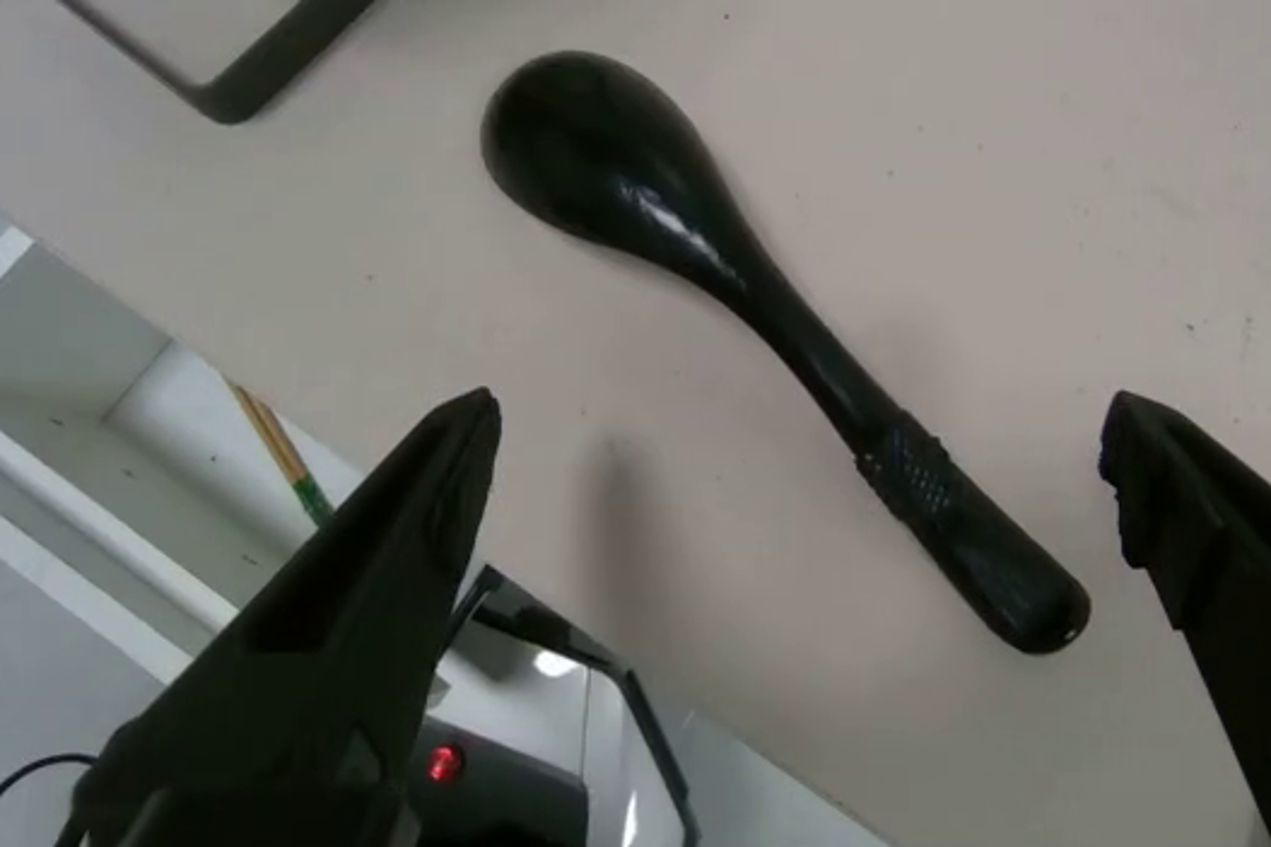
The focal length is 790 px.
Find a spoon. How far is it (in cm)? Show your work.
Location: (780, 351)
Edge pixels: (511, 77), (1089, 596)
Size in pixels = √((1089 − 511)² + (596 − 77)²) = 777 px
Actual size ≈ 16.1 cm
Distance from the camera = focal length × actual size ÷ size in pixels = 790 × 16.1 ÷ 777 = 16.4 cm
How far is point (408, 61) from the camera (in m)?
0.185
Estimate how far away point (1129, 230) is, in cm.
18.2
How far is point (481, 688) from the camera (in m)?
0.688
